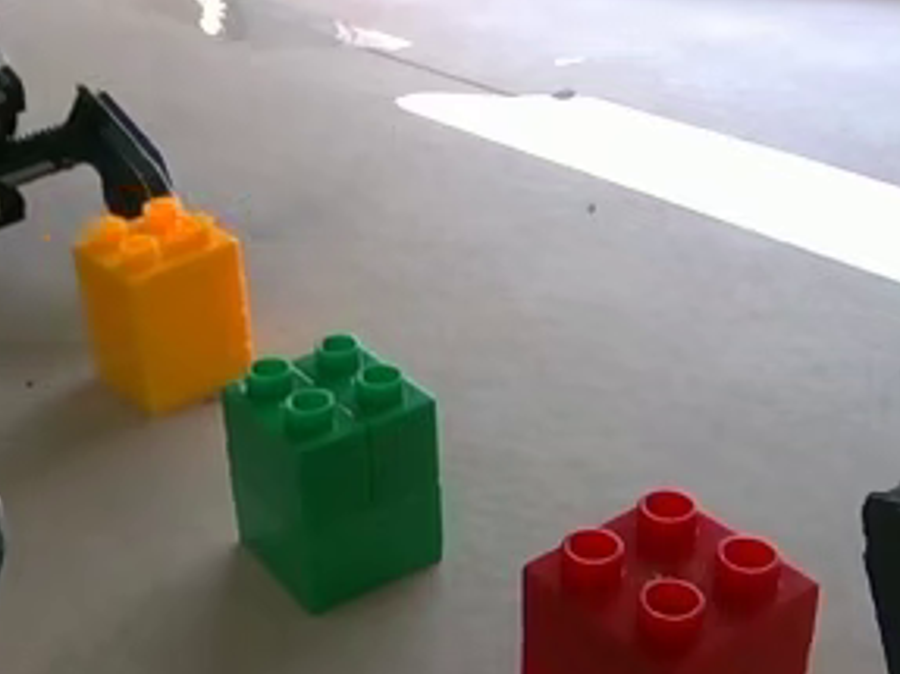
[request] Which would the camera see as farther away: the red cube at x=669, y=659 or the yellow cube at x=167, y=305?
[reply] That would be the yellow cube.
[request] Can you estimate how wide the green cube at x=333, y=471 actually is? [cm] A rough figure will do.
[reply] Something like 4 centimeters.
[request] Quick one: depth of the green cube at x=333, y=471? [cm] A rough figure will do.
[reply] Its depth is about 22 centimeters.
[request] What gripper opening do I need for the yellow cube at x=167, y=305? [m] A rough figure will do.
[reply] I'd estimate 0.04 meters.
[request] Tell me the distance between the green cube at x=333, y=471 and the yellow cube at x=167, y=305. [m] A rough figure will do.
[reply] 0.09 meters
